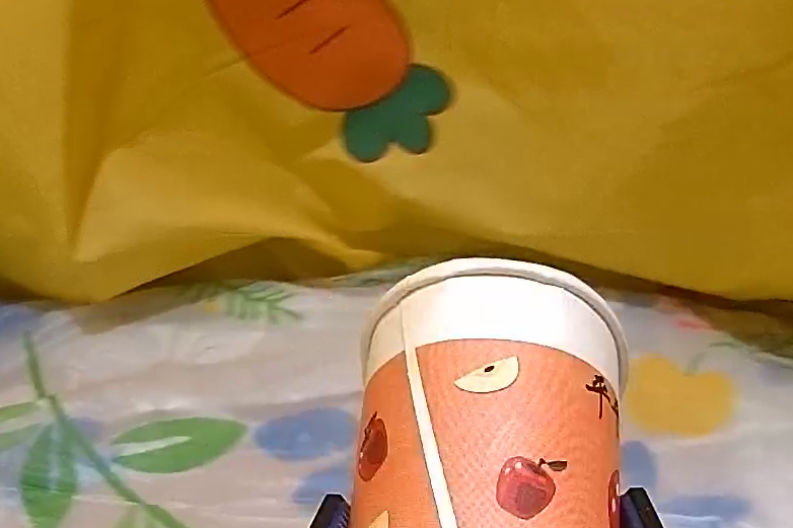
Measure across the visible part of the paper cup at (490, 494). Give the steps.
Actual span ≈ 4.7 cm
Edges: (353, 490), (617, 499)
Span in the image = √((617 − 353)² + (499 − 490)²) = 264 px
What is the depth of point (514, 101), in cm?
30.1
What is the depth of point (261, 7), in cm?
26.7
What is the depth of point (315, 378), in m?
0.284
